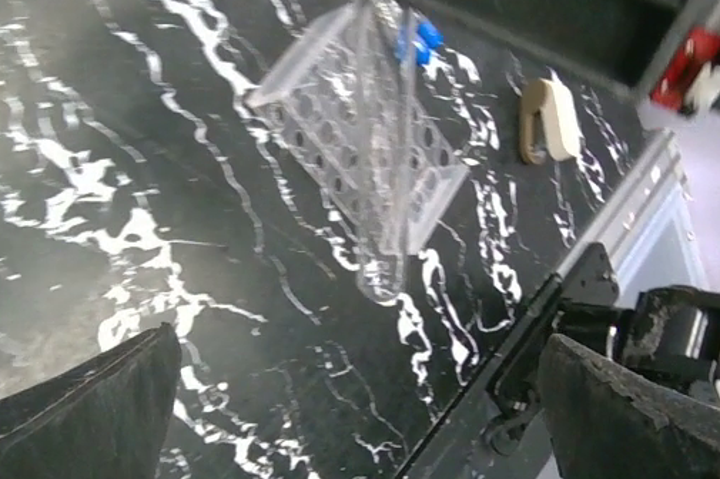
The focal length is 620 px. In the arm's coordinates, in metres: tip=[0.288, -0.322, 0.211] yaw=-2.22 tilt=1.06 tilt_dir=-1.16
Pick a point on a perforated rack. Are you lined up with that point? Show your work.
Perforated rack: pixel (335, 96)
Where the gripper would land, going straight down: (93, 300)
Offset right in the picture ≈ 0.142 m
Offset up in the picture ≈ 0.120 m
Picture right, in the arm's axes = (cos(yaw), sin(yaw)) = (cos(-2.22), sin(-2.22)) = (-0.605, -0.797)
Picture up, in the arm's axes = (-sin(yaw), cos(yaw)) = (0.797, -0.605)
Move = offset right * picture right + offset up * picture up = 0.142 * (-0.605, -0.797) + 0.120 * (0.797, -0.605) = (0.010, -0.186) m
New position = tip + move = (0.288, -0.322) + (0.010, -0.186) = (0.298, -0.508) m
Length of the move = sqrt(0.010^2 + (-0.186)^2) = 0.186 m
Lined up (within 0.02 m)? 0.186 >= 0.02, so no
